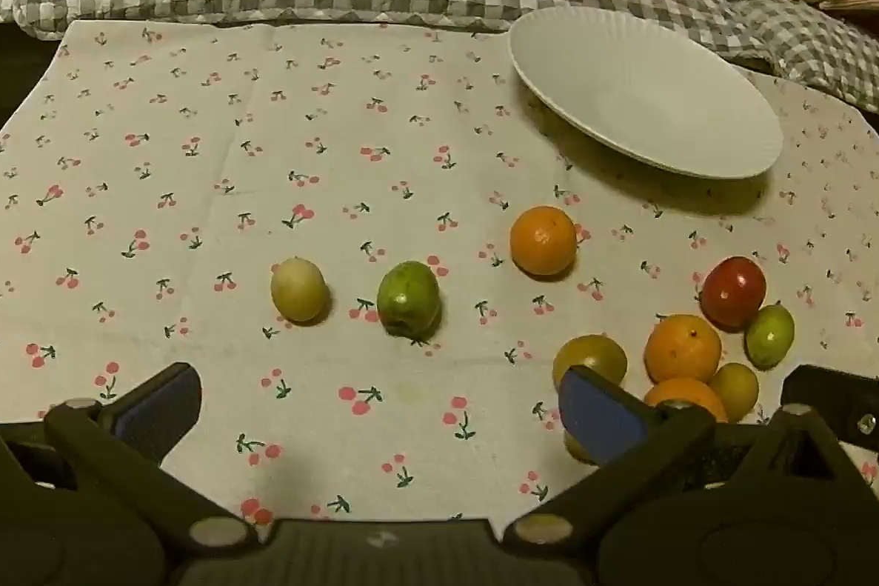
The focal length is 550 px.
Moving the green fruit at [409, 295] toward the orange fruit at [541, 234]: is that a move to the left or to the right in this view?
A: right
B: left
A
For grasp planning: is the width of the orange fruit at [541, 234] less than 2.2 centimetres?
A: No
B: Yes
A
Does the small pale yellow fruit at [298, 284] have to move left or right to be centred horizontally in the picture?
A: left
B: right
B
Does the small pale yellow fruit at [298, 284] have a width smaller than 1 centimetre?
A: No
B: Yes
A
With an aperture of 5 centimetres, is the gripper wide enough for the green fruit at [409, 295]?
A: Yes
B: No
A
